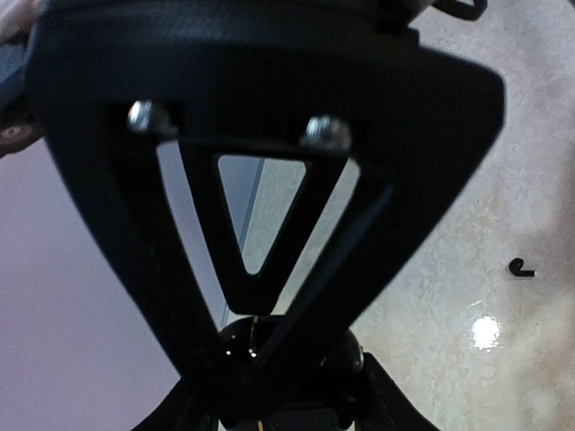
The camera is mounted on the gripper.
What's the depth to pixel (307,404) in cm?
7.0 centimetres.
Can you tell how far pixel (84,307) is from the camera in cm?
45.7 centimetres.
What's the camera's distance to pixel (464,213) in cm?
32.6 centimetres.
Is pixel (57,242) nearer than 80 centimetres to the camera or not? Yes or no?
Yes.
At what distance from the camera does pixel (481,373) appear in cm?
24.2 centimetres.
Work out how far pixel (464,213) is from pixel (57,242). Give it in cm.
63.5 centimetres.
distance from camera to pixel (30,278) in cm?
39.7 centimetres.
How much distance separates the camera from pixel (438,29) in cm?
44.4 centimetres.
